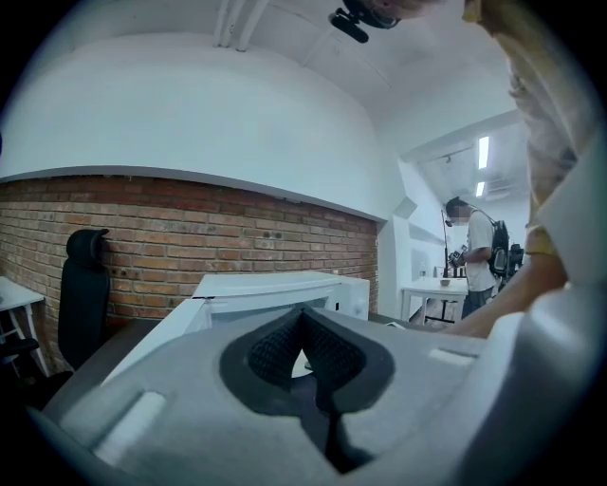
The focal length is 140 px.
**Depth estimate for the spot at pixel (312, 159), please.**
33.5 inches

**what is distance of the spot at pixel (398, 171) to the camera**
45.8 inches

**depth from camera for the spot at pixel (369, 243)**
51.0 inches

**Quick one: the spot at pixel (353, 289) or the spot at pixel (409, 271), which is farther out from the camera?**
the spot at pixel (409, 271)

**From the camera's viewpoint, is the spot at pixel (433, 282) closer in than the spot at pixel (428, 236)?**
yes

